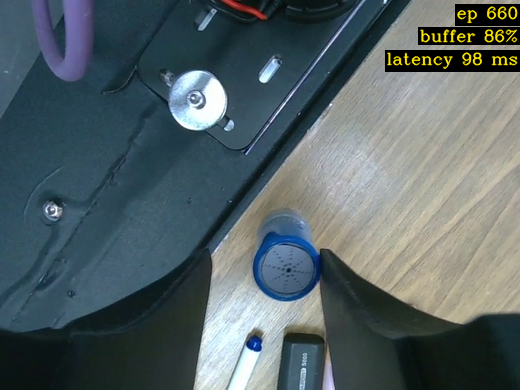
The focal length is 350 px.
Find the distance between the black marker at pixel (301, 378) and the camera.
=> 7.7 inches
